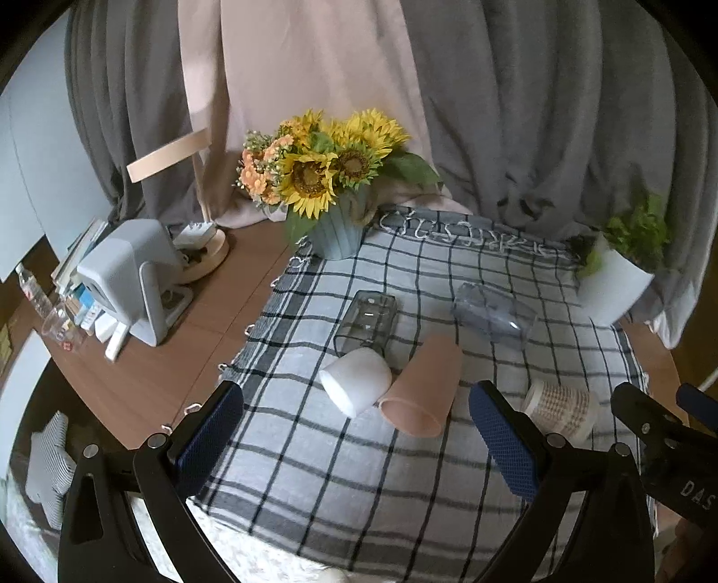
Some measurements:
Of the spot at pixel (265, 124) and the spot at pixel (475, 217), the spot at pixel (265, 124) is higher.
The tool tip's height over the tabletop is 19.7 cm.
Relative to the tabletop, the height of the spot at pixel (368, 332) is 5.3 cm.
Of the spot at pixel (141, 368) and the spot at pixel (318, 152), the spot at pixel (141, 368) is lower.
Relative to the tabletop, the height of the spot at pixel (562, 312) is 0.0 cm.
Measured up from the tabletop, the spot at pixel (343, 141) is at 23.1 cm.
